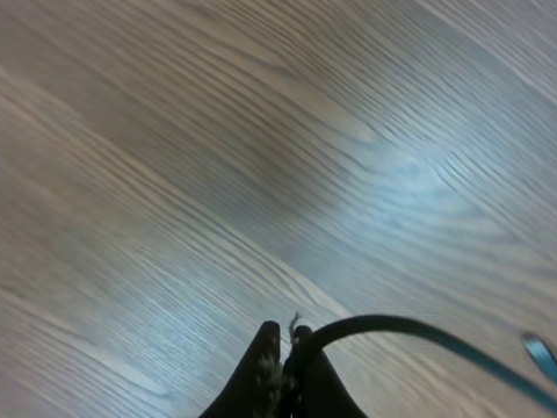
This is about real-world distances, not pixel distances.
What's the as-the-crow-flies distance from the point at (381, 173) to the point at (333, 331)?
Roughly 14 centimetres in a straight line.

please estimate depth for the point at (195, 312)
Around 32 centimetres.

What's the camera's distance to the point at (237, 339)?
It's roughly 32 centimetres from the lens.

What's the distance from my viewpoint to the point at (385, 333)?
The point at (385, 333) sits about 31 centimetres away.

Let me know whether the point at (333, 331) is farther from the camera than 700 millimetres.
No

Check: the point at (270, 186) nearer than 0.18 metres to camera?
No

